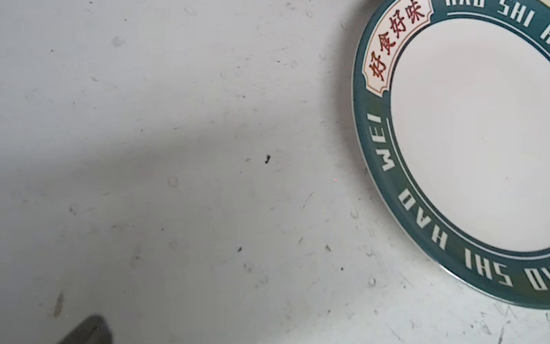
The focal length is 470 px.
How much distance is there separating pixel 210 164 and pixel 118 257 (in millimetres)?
49

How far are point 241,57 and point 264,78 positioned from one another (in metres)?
0.015

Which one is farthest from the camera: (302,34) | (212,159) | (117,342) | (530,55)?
(530,55)

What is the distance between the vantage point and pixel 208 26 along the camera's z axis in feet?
0.788

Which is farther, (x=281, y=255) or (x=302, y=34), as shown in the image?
(x=302, y=34)

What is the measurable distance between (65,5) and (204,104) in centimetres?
8.0

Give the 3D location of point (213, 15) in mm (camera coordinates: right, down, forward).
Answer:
(-32, -78, 243)

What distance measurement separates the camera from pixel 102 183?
0.212 metres

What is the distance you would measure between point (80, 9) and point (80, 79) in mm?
35

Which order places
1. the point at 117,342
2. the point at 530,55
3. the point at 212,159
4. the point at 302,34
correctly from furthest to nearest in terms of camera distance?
the point at 530,55 > the point at 302,34 > the point at 212,159 > the point at 117,342

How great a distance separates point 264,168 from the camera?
8.92 inches

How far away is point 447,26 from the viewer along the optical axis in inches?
10.41

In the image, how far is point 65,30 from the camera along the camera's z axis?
0.225 meters

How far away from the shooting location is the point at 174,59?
23.2 centimetres

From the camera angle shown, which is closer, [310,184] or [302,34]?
[310,184]

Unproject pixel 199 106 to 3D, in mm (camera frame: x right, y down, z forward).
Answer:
(-35, -31, 228)

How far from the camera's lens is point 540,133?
26.5 centimetres

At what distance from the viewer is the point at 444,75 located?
26.2cm

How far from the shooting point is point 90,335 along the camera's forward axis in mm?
102

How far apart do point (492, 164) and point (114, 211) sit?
0.191 meters

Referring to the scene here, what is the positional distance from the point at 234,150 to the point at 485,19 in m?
0.175

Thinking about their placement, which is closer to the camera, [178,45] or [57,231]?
[57,231]

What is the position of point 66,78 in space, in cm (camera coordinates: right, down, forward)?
(-9.2, -4.1, 22.0)
